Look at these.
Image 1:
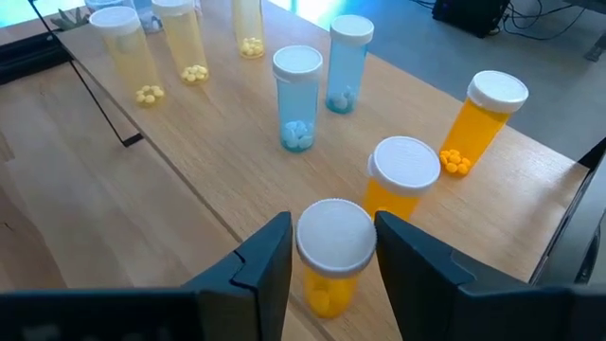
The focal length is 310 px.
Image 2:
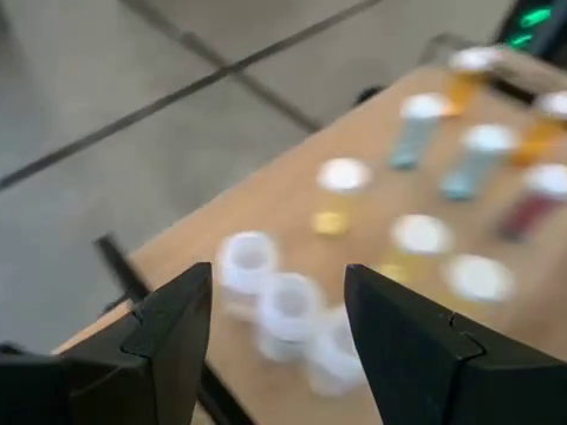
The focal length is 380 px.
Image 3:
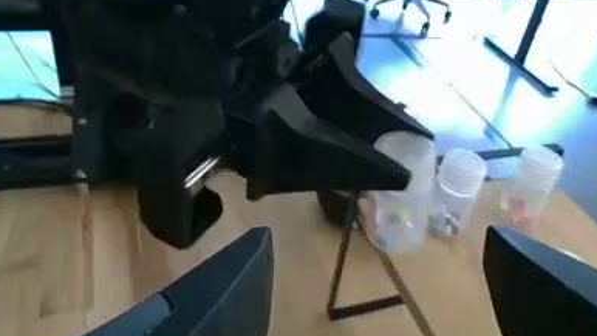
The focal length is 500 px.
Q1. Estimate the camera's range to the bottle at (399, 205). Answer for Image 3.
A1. 0.264 m.

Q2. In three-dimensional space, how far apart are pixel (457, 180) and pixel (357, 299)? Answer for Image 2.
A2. 0.250 m.

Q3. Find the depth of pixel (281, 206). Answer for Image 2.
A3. 0.297 m.

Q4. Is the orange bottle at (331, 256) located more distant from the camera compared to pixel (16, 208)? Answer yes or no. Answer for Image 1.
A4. No.

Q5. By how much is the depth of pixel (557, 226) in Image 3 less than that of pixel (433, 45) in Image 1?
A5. 1.723 m.

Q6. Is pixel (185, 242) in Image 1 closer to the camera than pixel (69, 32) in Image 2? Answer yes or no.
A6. Yes.

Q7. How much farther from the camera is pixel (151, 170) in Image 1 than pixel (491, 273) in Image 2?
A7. 0.162 m.

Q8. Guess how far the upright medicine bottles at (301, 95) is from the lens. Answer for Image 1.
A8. 0.166 m.

